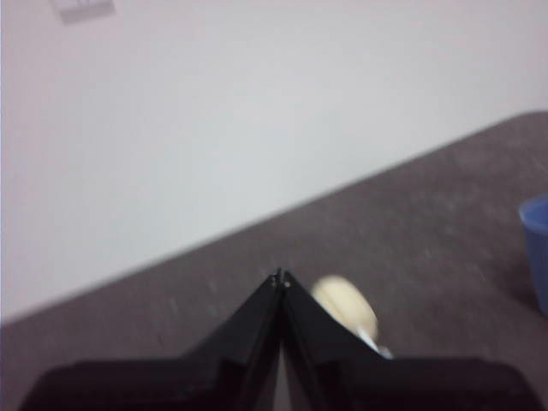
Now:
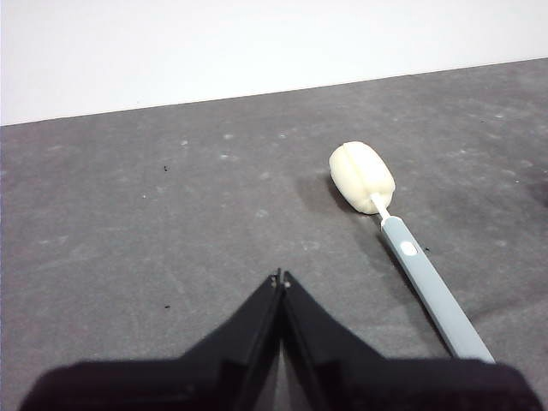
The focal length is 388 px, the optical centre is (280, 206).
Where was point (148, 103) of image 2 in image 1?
[134, 266]
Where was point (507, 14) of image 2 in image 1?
[428, 110]
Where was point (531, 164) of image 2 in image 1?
[490, 254]
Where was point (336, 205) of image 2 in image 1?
hidden
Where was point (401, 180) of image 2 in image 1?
[380, 301]
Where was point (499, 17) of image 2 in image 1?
[423, 114]
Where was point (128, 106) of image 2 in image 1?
[116, 274]
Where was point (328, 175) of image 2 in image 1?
hidden
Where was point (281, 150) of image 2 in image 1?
hidden
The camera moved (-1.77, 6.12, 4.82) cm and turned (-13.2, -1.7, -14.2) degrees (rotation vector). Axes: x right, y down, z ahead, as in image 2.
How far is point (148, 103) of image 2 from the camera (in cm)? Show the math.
Same point in image 1: (134, 266)
Lens distortion: small
Corrected for the turn = (134, 266) rotated by (13.2, 1.7, 14.2) degrees = (148, 141)
Shift in y = 141 − 103 = 38 px
Pixels from centre = 141 − 206 = -65 px
Depth = (focal length × move down − pixels from centre × move ahead) / shift = (388 × 6.12 − (-65) × 4.82) / 38 = (2374.56 − (-313.3)) / 38 = 2687.86 / 38 = 70.7 cm
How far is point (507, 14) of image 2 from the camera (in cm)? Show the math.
Same point in image 1: (428, 110)
Lens distortion: small
Corrected for the turn = (428, 110) rotated by (13.2, 1.7, 14.2) degrees = (486, 53)
Shift in y = 53 − 14 = 39 px
Pixels from centre = 53 − 206 = -153 px
Depth = (focal length × move down − pixels from centre × move ahead) / shift = (388 × 6.12 − (-153) × 4.82) / 39 = (2374.56 − (-737.46)) / 39 = 3112.02 / 39 = 79.8 cm
